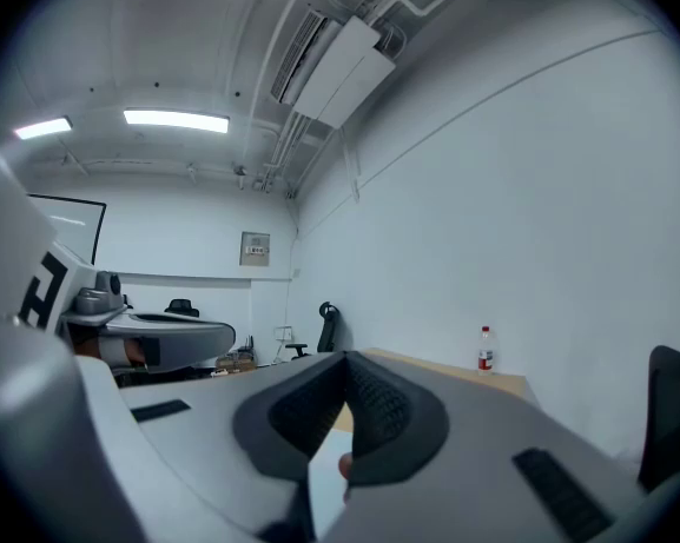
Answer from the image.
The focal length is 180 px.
Prompt: Looking at this photo, would you say the spot at 441,206 is nearer to the camera than the spot at 199,313? True or false?
Response: True

Prompt: Looking at this photo, would you say the spot at 193,185 is nearer to the camera than the spot at 415,316? True or false?
Response: False

Prompt: Looking at this photo, would you say the spot at 238,289 is nearer to the camera than the spot at 294,131? True or false?
Response: False

